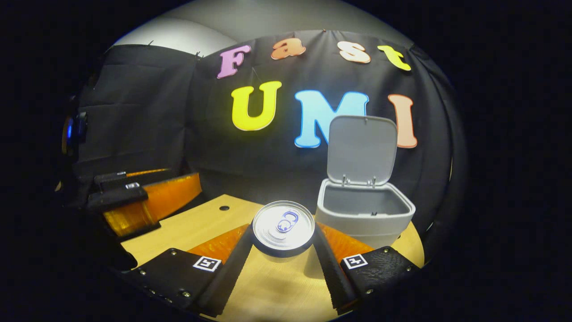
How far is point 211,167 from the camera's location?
799 mm

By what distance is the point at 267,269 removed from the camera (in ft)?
0.958

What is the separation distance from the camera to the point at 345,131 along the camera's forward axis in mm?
318

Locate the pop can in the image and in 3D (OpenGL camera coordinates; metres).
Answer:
(283, 229), at (0.000, -0.066, -0.116)

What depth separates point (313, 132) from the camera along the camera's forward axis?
603 millimetres

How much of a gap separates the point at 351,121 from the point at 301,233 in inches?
12.10

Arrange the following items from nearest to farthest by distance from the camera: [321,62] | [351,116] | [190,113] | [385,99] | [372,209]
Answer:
[351,116]
[372,209]
[385,99]
[321,62]
[190,113]

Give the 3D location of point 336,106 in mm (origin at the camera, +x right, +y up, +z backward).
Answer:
(237, 292, -558)

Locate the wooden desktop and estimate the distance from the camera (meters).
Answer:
[196,225], 0.446 meters

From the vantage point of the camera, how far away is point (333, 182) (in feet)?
1.210

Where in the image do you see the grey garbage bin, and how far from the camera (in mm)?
(363,217), 189 mm

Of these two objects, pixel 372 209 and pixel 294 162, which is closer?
pixel 372 209

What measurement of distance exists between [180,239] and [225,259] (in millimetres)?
485

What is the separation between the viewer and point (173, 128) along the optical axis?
2.395 ft

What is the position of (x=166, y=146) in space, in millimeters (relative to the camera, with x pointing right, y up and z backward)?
(-776, 139, -703)

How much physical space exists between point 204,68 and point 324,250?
1271 mm

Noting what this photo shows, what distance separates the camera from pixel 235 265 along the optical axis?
0.241ft

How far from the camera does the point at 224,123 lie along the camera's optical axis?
0.724 m

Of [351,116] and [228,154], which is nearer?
[351,116]

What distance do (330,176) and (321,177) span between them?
0.858ft
